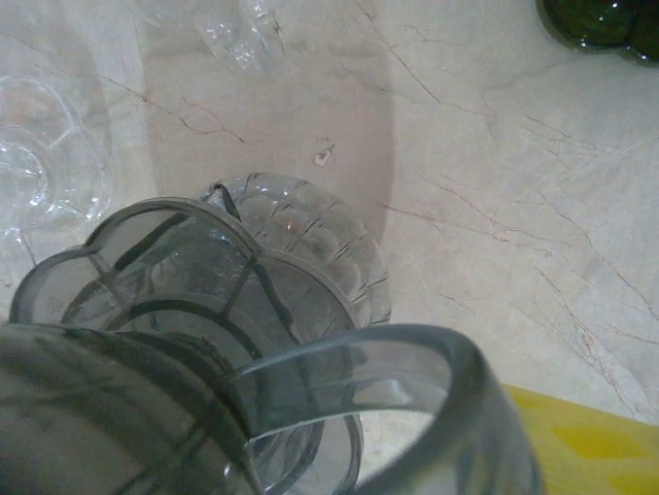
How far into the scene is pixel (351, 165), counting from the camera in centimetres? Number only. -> 18
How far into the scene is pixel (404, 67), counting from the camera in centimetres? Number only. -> 17
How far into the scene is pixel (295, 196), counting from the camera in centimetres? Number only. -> 19
